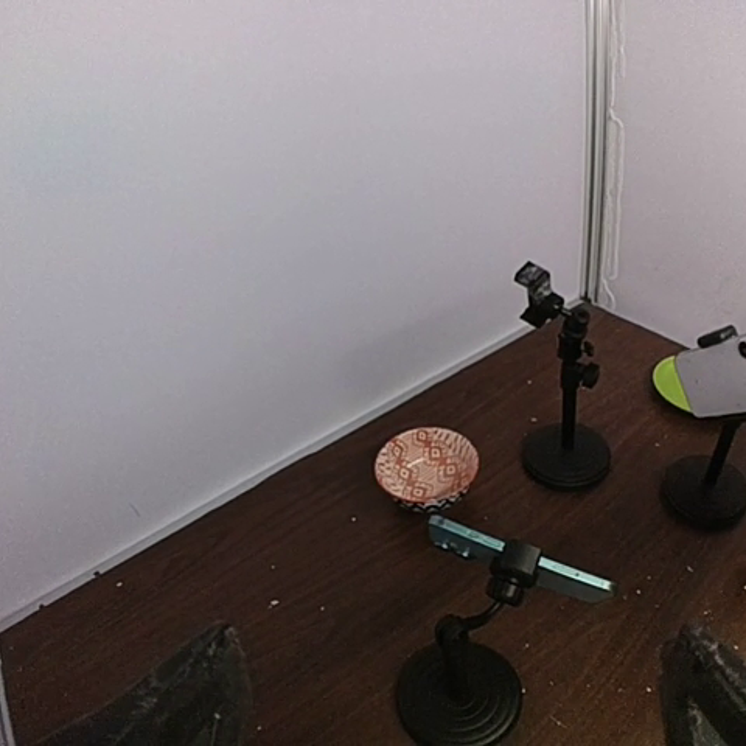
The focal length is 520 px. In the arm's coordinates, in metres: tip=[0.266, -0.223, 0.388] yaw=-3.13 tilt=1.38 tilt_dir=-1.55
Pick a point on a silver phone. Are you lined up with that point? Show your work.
Silver phone: at (731, 376)
Spot straight below the gripper: below the picture
Offset right in the picture: about 0.243 m
Offset up in the picture: about 0.315 m
Picture right, in the arm's axes = (cos(yaw), sin(yaw)) = (cos(-3.13), sin(-3.13)) = (-1.000, -0.012)
Picture up, in the arm's axes = (-sin(yaw), cos(yaw)) = (0.012, -1.000)
Move = offset right * picture right + offset up * picture up = 0.243 * (-1.000, -0.012) + 0.315 * (0.012, -1.000) = (-0.239, -0.318) m
Target = tip + move = (0.266, -0.223) + (-0.239, -0.318) = (0.027, -0.541) m
Length of the move = sqrt((-0.239)^2 + (-0.318)^2) = 0.398 m
Lined up (within 0.02 m)? 0.398 >= 0.02, so no
